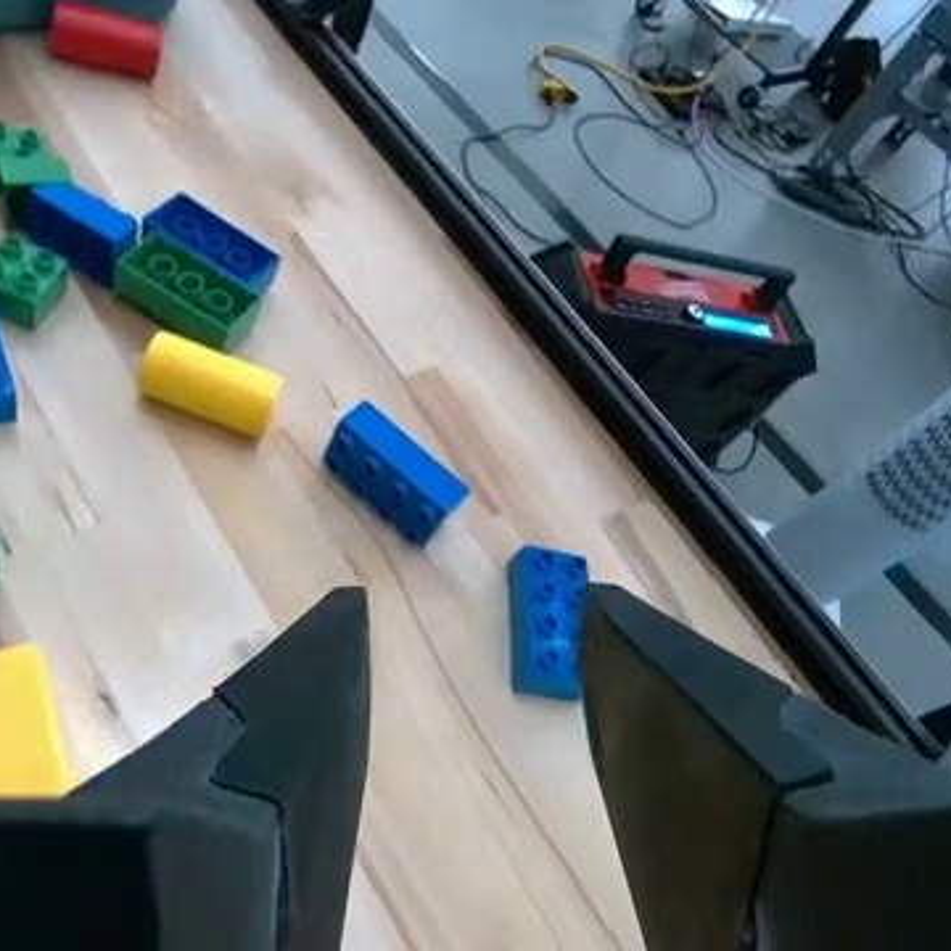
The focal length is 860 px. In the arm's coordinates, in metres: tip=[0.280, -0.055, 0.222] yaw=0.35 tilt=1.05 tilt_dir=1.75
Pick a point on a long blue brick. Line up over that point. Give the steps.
Long blue brick: at (394, 476)
Where the gripper would land: (222, 945)
Error right in the picture ≈ 0.051 m
Error up in the picture ≈ 0.183 m
Picture right, in the arm's axes = (cos(yaw), sin(yaw)) = (cos(0.35), sin(0.35)) = (0.939, 0.343)
Picture up, in the arm's axes = (-sin(yaw), cos(yaw)) = (-0.343, 0.939)
Move = error right · picture right + error up · picture up = 0.051 · (0.939, 0.343) + 0.183 · (-0.343, 0.939) = (-0.015, 0.189) m
Target = tip + move = (0.280, -0.055) + (-0.015, 0.189) = (0.265, 0.134) m
Distance to move = √((-0.015)² + 0.189²) = 0.190 m
Lined up already (within 0.02 m)? 0.190 ≥ 0.02, so no
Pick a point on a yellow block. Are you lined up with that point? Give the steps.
Yellow block: at (220, 387)
Where the gripper would land: (222, 945)
Error right in the picture ≈ -0.030 m
Error up in the picture ≈ 0.215 m
Picture right, in the arm's axes = (cos(yaw), sin(yaw)) = (cos(0.35), sin(0.35)) = (0.939, 0.343)
Picture up, in the arm's axes = (-sin(yaw), cos(yaw)) = (-0.343, 0.939)
Move = error right · picture right + error up · picture up = -0.030 · (0.939, 0.343) + 0.215 · (-0.343, 0.939) = (-0.102, 0.192) m
Target = tip + move = (0.280, -0.055) + (-0.102, 0.192) = (0.178, 0.137) m
Distance to move = √((-0.102)² + 0.192²) = 0.217 m
Lined up (within 0.02 m)? 0.217 ≥ 0.02, so no
